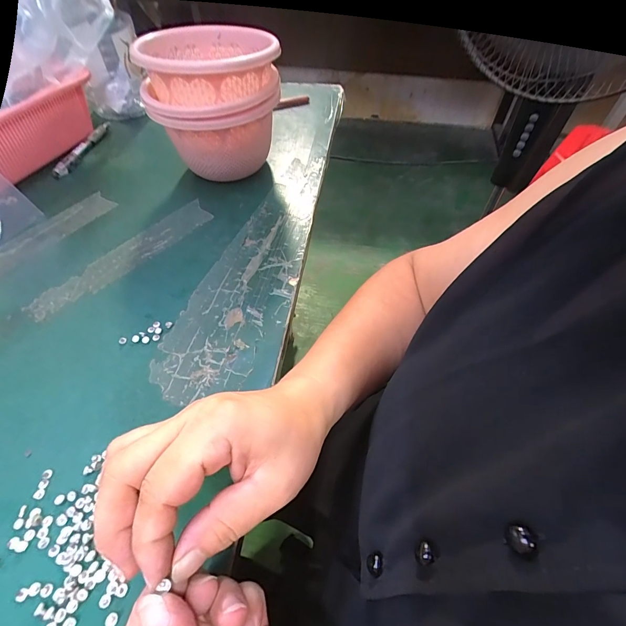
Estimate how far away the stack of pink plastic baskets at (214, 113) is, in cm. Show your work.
Edge pixels: (207, 25), (207, 180)
Real size parallel to the image plane: about 18.1 cm
Size in the image = 180 - 25 = 155 px
Focal length: about 340 px
Distance = focal length * real size / size in the image = 340 * 18.1 / 155 = 39.7 cm
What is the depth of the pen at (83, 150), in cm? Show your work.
Edge pixels: (53, 177), (109, 127)
Real size parallel to the image plane: about 10.4 cm
Size in the image = sqrt((109 - 53)^2 + (177 - 127)^2) = 75 px
Distance = focal length * real size / size in the image = 340 * 10.4 / 75 = 47.1 cm
